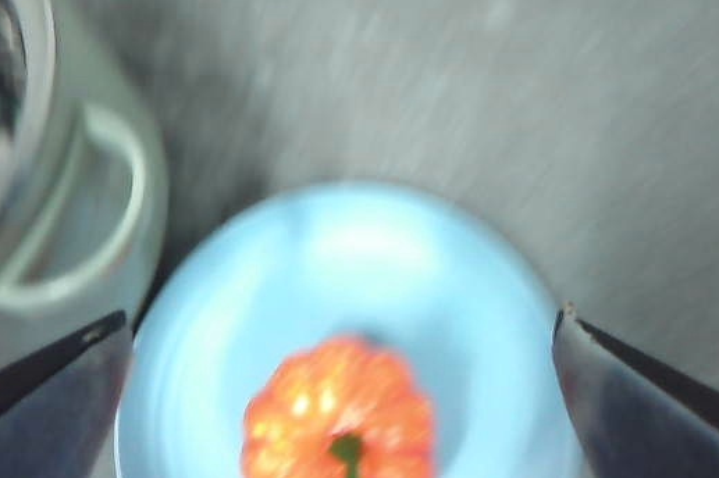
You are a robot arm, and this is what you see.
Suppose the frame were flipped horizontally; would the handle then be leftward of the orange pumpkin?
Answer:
No
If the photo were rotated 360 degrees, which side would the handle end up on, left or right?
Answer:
Left
